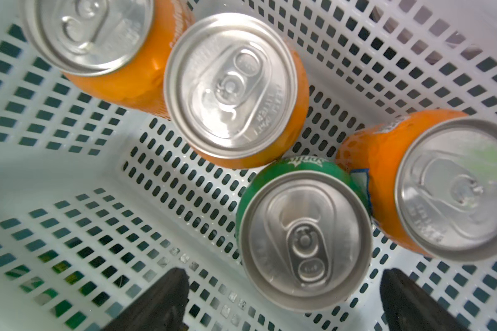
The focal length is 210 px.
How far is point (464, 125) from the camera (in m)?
0.088
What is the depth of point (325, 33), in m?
0.163
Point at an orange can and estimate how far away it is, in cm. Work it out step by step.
Position in the image: (237, 85)
Edges: (186, 140), (285, 43)
Size in pixels = √((285 - 186)² + (140 - 43)²) = 139 px
Actual size ≈ 5.6 cm
Depth = focal length · actual size / size in pixels = 210 · 5.6 / 139 = 8.5 cm
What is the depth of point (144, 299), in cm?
7.8
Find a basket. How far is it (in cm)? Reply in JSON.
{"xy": [101, 206], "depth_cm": 18.0}
